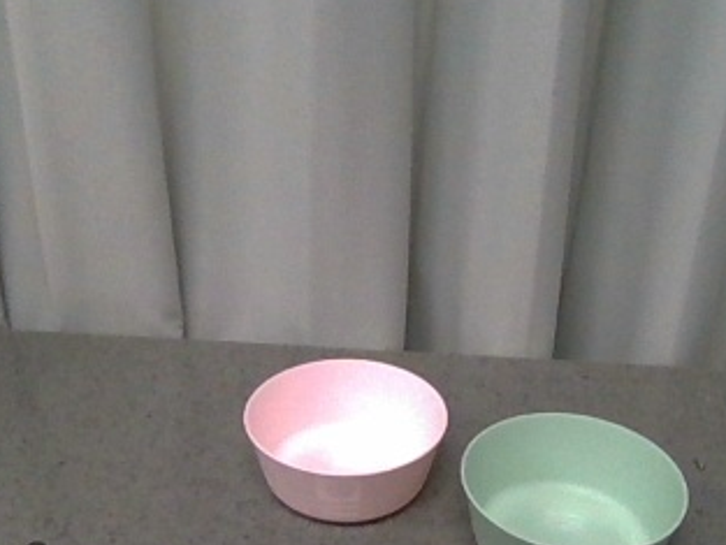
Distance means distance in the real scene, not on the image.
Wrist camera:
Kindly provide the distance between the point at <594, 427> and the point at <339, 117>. It's about 10 inches.
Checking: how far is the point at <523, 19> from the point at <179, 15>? My estimate is 9 inches.
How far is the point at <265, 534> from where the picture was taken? Roughly 20 inches from the viewpoint.
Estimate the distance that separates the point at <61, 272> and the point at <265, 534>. I get 12 inches.
